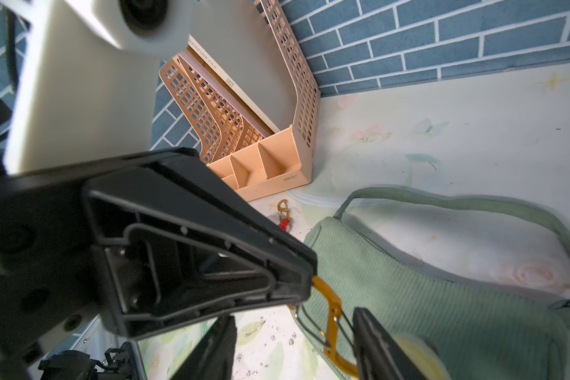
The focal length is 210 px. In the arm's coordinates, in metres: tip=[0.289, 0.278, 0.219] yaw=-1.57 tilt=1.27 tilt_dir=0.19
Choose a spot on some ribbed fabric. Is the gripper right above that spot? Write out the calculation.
Ribbed fabric: at (496, 335)
Going straight down, the gripper lands at: (289, 318)
Gap right in the picture: about 0.100 m
Gap up in the picture: about 0.021 m (as if seen from straight overhead; perspective puts the point's pixel below the landing spot)
Picture right, in the arm's axes = (cos(yaw), sin(yaw)) = (cos(-1.57), sin(-1.57)) = (0.001, -1.000)
Picture up, in the arm's axes = (-sin(yaw), cos(yaw)) = (1.000, 0.001)
Move = gap right * picture right + gap up * picture up = 0.100 * (0.001, -1.000) + 0.021 * (1.000, 0.001) = (0.021, -0.100) m
New position = tip + move = (0.289, 0.278) + (0.021, -0.100) = (0.310, 0.178) m
Length of the move = sqrt(0.021^2 + (-0.100)^2) = 0.102 m
Lined up (within 0.02 m)? 0.102 >= 0.02, so no
